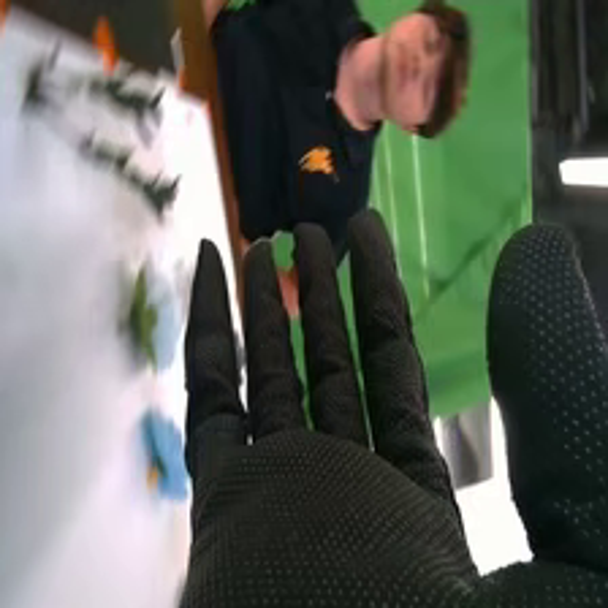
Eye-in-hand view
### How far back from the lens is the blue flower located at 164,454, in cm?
The depth is 22.7 cm.

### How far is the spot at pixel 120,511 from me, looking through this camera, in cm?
The depth is 19.7 cm.

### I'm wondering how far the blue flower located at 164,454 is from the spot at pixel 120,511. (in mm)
Just about 36 mm.

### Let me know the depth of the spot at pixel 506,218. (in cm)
I'd say 128.6 cm.

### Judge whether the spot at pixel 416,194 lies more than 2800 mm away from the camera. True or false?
False.

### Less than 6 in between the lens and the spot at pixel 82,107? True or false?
False.

